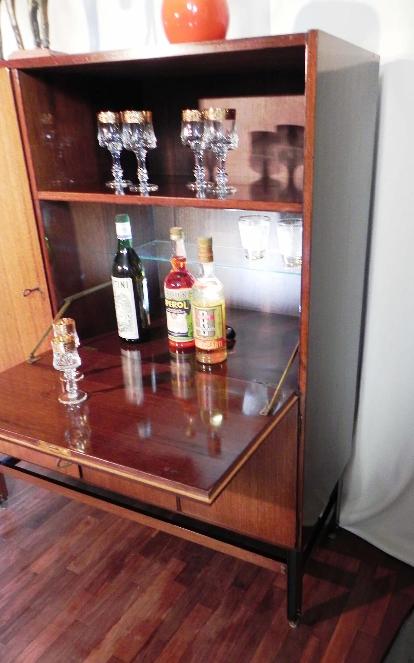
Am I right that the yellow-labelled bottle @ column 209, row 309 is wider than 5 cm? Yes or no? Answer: Yes.
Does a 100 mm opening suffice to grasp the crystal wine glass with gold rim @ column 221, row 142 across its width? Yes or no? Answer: Yes.
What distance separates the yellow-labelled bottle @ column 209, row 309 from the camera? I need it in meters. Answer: 1.674
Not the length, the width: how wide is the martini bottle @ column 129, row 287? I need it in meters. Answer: 0.080
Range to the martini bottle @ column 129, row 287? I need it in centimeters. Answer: 179.4
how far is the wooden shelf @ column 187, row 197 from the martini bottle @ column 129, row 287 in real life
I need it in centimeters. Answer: 32.9
